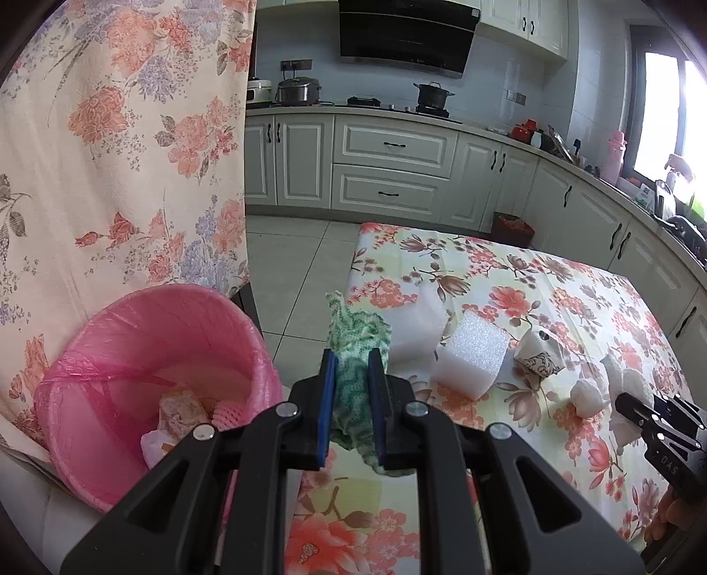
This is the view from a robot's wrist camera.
Input: How far into the scene is the green-and-white patterned cloth located at x=359, y=336, counting from the camera? Report lengths in centimeters.
Output: 13.2 cm.
Input: Which of the spot at pixel x=497, y=332 and the spot at pixel x=428, y=420 is at the front, depth-wise?
Output: The spot at pixel x=428, y=420.
Input: Can you see whether the pink bag located at x=145, y=354 or the spot at pixel x=541, y=193 is farther from the camera?
Output: The spot at pixel x=541, y=193.
Input: need distance the pink bag located at x=145, y=354 to the spot at pixel x=473, y=124
Report lengths in centimeters.
Output: 230.5 cm.
Input: If you measured straight from the green-and-white patterned cloth located at x=359, y=336 to the spot at pixel x=244, y=501 with a ruler, what would you get? Report lengths in centimeters.
Output: 9.7 cm.
Input: Find which of the spot at pixel x=473, y=124 and the spot at pixel x=340, y=372 lies farther from the camera.
Output: The spot at pixel x=473, y=124.
